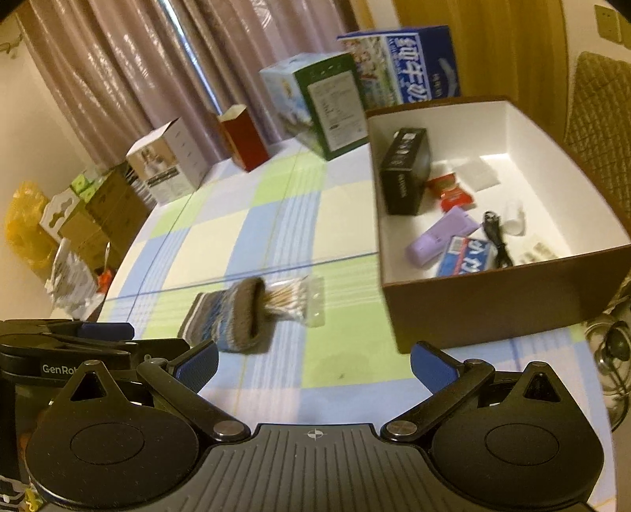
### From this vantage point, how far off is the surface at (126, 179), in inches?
Around 50.0 in.

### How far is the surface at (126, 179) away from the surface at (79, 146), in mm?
700 mm

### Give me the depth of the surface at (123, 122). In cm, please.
130.4 cm or so.

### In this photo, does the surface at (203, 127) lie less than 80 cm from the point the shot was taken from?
No.

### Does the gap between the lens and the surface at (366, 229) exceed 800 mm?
No.

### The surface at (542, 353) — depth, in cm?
Around 21.8 cm.

